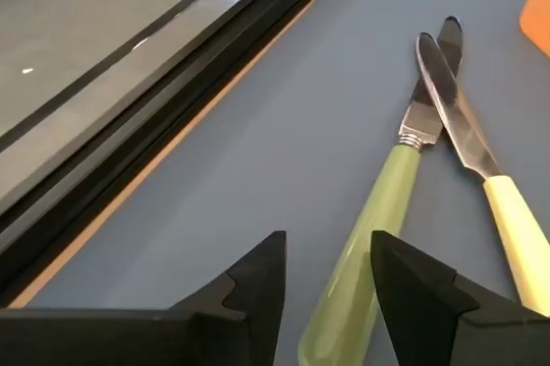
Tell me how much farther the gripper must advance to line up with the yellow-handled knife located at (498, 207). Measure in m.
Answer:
0.02 metres
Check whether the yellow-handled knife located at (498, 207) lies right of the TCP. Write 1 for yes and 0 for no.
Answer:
1
